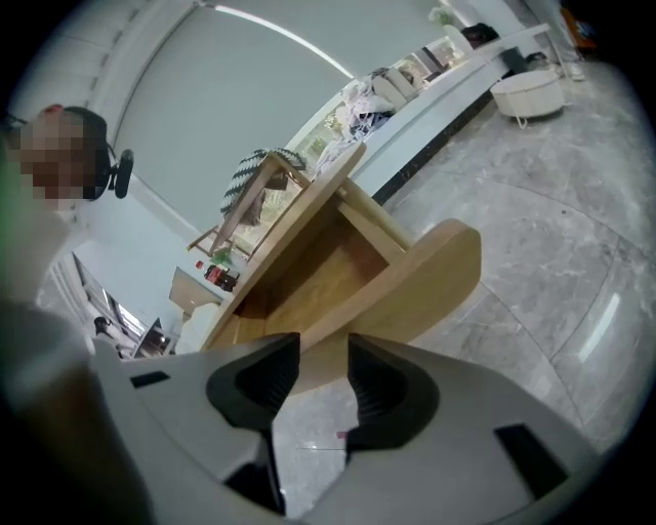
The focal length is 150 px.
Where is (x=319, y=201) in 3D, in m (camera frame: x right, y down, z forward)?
(-0.009, -0.083, 0.213)

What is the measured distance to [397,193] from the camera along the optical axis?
0.946 meters

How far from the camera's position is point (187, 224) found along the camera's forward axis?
1.098m

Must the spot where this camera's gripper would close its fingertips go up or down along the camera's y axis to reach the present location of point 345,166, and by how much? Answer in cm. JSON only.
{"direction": "up", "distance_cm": 19.2}

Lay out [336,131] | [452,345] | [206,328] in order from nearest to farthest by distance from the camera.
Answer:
1. [452,345]
2. [336,131]
3. [206,328]

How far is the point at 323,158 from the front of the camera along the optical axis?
100.3 centimetres

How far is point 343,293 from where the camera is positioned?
0.230 m

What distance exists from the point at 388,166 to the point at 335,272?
94.4cm

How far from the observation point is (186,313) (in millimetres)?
1458

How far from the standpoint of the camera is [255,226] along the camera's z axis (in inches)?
39.10

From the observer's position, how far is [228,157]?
0.899m

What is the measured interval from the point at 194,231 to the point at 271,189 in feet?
2.871

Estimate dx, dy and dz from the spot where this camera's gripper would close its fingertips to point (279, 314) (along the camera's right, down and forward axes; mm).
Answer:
(-98, 71, 225)

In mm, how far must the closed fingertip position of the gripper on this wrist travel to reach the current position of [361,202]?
241

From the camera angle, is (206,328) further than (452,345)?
Yes

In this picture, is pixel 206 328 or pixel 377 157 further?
pixel 206 328

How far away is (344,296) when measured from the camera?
0.225 meters

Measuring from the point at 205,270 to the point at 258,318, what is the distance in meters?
0.294

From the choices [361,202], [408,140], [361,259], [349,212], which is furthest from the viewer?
[408,140]

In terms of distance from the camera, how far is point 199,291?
4.205ft

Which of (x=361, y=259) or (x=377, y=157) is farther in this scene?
(x=377, y=157)

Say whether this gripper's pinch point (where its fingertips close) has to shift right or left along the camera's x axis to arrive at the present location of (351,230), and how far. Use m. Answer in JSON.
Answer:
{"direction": "right", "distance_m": 0.058}

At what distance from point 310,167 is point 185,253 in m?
1.310

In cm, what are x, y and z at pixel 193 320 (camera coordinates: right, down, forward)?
(-138.3, 64.0, 126.3)

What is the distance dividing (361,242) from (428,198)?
693 mm

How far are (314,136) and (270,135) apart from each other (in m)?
0.382

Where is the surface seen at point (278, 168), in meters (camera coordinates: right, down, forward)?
(-0.283, -0.543, 0.829)
